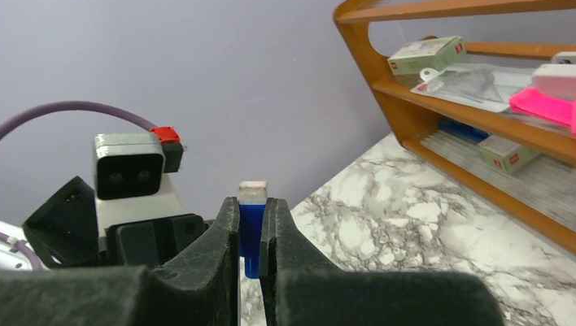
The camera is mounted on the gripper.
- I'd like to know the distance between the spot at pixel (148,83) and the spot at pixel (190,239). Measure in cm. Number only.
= 52.8
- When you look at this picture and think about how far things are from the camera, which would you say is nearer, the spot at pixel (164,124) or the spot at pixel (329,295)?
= spot at pixel (329,295)
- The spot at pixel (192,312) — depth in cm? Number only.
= 4.8
